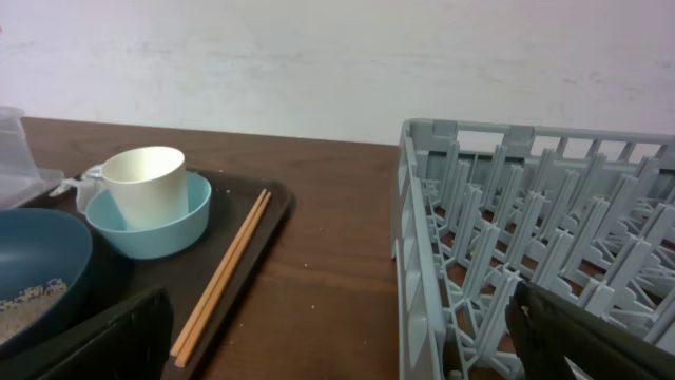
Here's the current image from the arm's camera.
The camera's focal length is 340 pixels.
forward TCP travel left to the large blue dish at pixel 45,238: 20.1 centimeters.
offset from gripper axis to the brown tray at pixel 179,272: 15.0 centimeters left, then 13.9 centimeters down.
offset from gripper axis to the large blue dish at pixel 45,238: 27.7 centimeters left, then 10.7 centimeters down.
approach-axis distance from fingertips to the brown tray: 19.2 centimeters.
